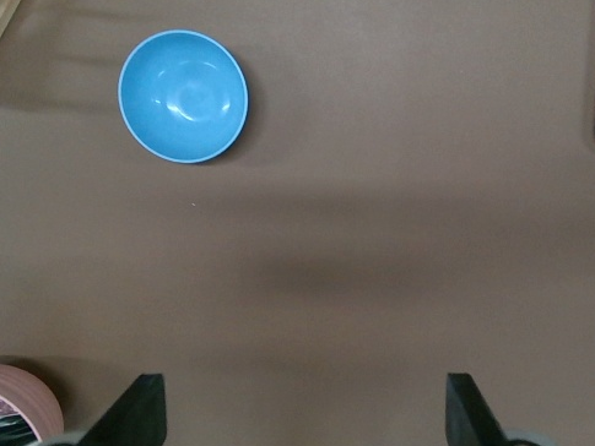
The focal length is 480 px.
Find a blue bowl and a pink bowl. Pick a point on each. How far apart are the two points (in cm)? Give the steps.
Blue bowl: at (182, 85), depth ~ 52.9 cm
Pink bowl: at (10, 382), depth ~ 56.2 cm
Gap across the image ~ 40.9 cm
Depth gap = 56.2 - 52.9 = 3.3 cm
Distance = sqrt(gap across the image**2 + depth gap**2) = sqrt(40.9**2 + 3.3**2) = 41.0 cm
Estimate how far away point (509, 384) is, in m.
0.608
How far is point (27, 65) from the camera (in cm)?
54.1
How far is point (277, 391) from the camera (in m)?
0.616
